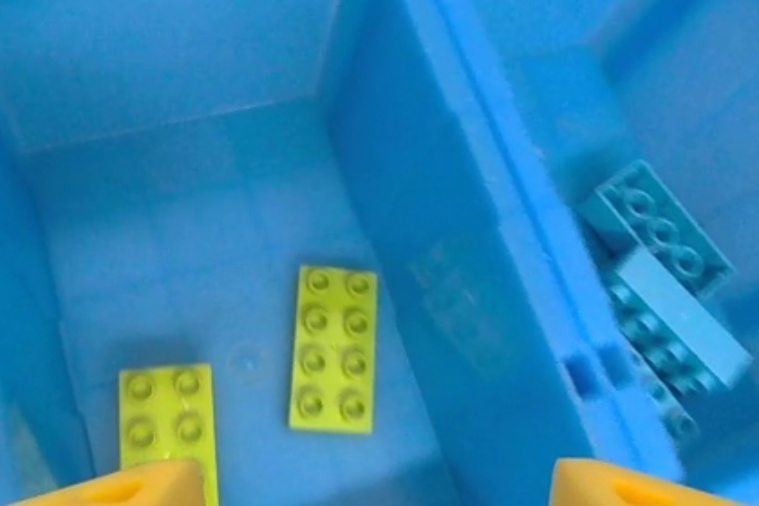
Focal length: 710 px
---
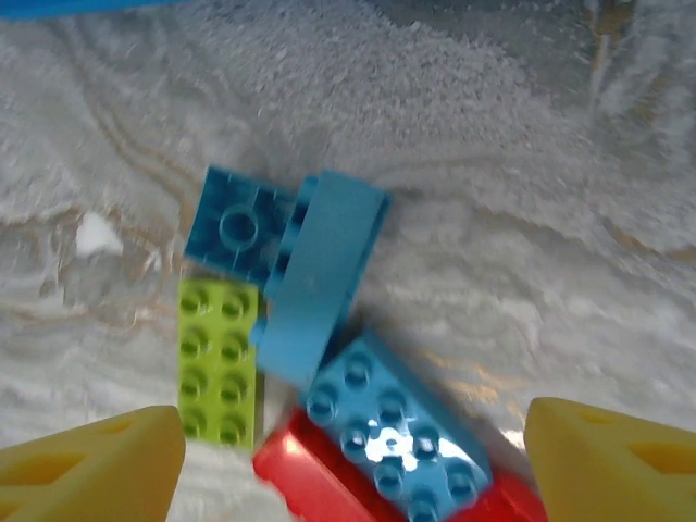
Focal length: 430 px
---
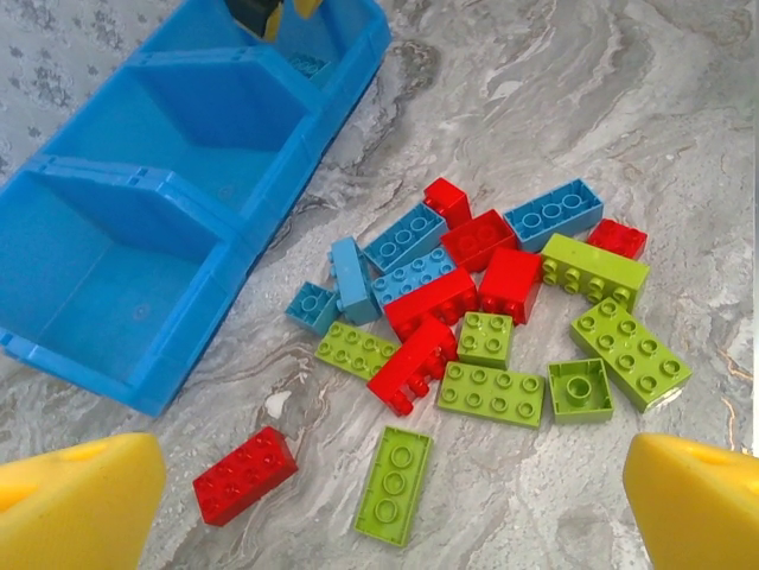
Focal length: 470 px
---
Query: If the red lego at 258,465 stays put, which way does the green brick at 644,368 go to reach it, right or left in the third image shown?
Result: left
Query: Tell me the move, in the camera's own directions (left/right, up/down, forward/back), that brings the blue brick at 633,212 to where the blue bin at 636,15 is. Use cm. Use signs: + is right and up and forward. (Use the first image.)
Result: (0.8, 9.4, 1.7)
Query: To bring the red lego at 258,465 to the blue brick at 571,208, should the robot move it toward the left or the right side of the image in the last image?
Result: right
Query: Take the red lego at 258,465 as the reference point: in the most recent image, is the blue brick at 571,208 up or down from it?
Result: up
